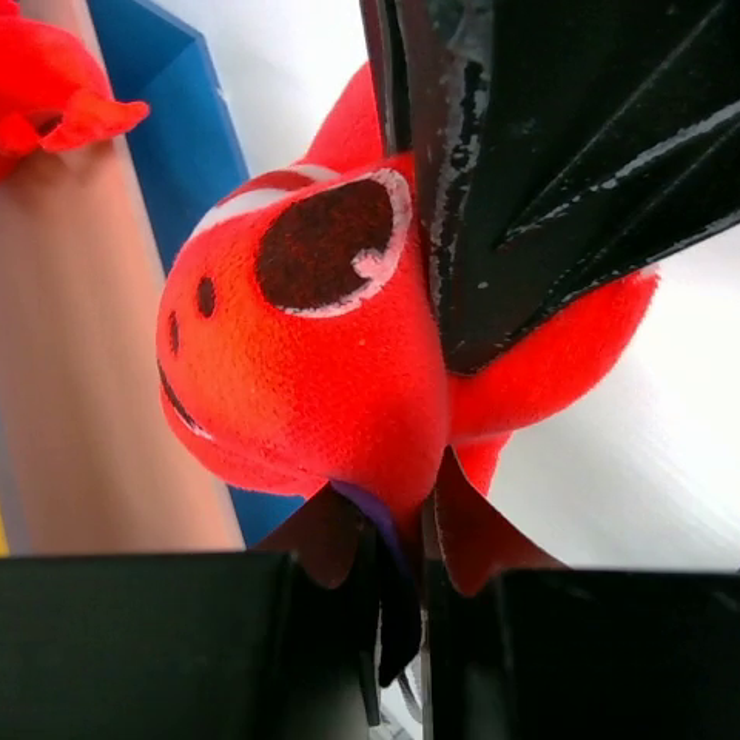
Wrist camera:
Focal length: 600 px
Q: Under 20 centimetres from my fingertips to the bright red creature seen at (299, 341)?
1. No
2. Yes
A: 2. Yes
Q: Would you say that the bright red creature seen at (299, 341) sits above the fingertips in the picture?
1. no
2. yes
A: 2. yes
